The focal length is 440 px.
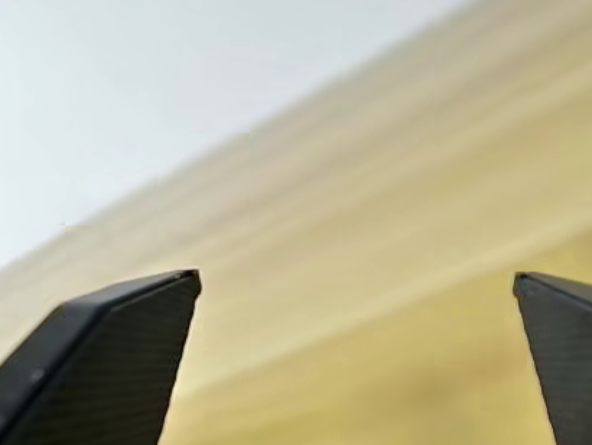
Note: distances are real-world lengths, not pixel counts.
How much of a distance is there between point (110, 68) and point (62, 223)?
0.23 meters

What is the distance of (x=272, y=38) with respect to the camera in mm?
494

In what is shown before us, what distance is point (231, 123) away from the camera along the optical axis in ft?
1.79

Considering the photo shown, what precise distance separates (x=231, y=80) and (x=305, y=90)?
0.09 metres

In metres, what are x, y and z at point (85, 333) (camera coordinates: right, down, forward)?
(-0.030, 0.016, 0.066)

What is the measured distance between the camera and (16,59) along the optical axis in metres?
0.53

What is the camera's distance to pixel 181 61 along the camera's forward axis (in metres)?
0.52

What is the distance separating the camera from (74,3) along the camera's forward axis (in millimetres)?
492

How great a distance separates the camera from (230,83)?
522 mm

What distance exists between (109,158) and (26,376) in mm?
564

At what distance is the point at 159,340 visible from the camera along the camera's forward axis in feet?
0.28

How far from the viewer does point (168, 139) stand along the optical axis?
56.3 centimetres

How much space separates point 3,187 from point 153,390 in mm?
635

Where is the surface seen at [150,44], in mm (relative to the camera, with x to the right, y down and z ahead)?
(-158, -197, 509)

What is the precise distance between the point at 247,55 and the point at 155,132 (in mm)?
150

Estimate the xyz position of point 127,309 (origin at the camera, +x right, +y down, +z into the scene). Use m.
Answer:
(-0.027, 0.014, 0.075)

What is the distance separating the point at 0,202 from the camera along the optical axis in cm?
62.2

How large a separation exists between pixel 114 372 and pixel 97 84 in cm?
53.5
